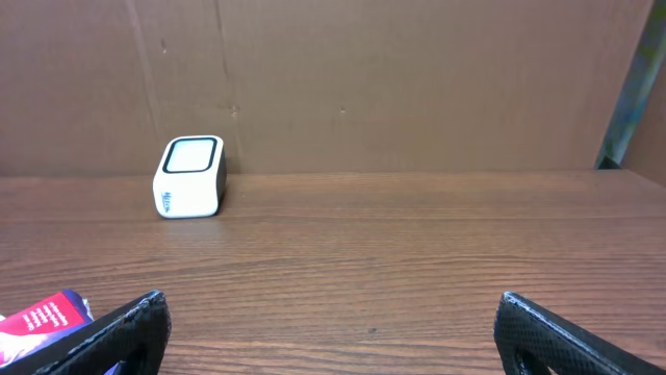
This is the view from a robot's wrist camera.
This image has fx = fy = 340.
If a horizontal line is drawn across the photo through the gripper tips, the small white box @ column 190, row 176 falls above it.
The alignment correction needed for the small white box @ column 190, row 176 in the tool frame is 20.3 cm to the left and 11.7 cm down.
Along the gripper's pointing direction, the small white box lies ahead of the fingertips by 37.3 cm.
